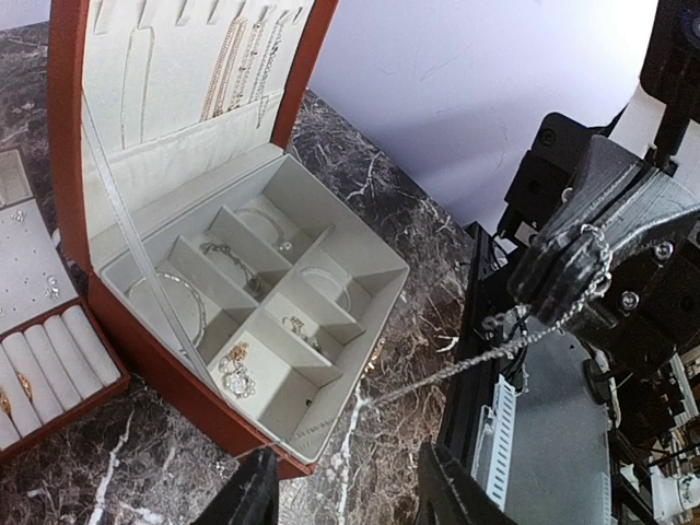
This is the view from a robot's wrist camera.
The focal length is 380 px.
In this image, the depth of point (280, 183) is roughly 36.9 centimeters.
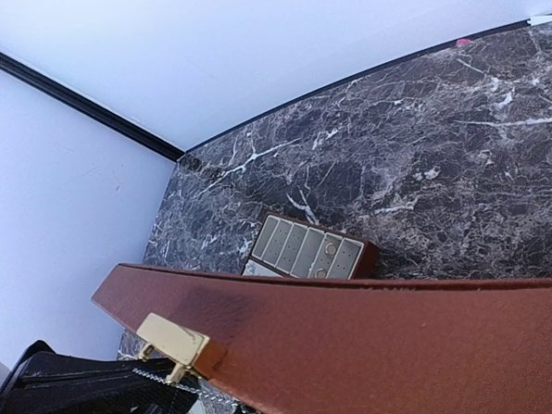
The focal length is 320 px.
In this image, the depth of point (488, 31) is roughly 28.7 centimeters.
